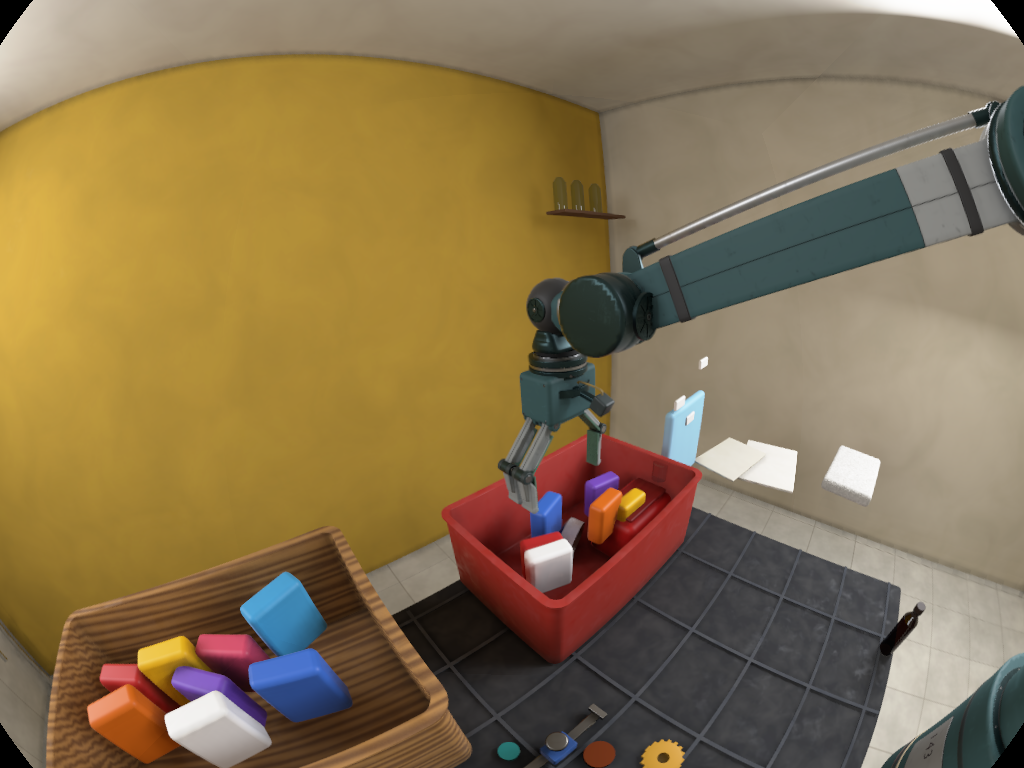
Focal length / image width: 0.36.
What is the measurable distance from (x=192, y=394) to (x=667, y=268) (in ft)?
4.954

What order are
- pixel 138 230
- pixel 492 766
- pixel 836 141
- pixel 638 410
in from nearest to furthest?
pixel 492 766
pixel 138 230
pixel 836 141
pixel 638 410

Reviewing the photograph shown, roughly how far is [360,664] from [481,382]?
1.458 m

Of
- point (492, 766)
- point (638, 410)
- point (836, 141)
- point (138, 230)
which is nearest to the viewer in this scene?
point (492, 766)

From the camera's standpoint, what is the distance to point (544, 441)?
1.766 feet

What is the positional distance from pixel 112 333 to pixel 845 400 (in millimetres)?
3221

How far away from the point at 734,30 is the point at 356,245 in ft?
6.042

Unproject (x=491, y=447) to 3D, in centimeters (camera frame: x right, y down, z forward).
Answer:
(-11.3, 35.1, 202.6)

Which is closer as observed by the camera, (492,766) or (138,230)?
(492,766)

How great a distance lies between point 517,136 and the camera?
5.467ft

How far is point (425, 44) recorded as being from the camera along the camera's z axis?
1.069 meters

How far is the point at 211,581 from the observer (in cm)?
46.4

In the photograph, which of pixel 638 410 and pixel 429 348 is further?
pixel 638 410

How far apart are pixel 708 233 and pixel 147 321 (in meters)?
2.647

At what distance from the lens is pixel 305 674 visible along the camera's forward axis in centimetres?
33.4

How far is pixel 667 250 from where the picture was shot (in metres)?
2.005

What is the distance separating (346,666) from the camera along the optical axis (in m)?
0.545

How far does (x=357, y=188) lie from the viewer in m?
1.258

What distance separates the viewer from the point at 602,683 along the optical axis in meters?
0.518

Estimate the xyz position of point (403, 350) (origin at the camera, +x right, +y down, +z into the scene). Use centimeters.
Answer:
(-47.5, -14.7, 157.0)

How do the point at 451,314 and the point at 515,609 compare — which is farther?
the point at 451,314

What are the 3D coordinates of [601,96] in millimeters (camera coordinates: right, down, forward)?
(541, -1737, 1720)

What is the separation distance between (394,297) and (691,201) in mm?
1699
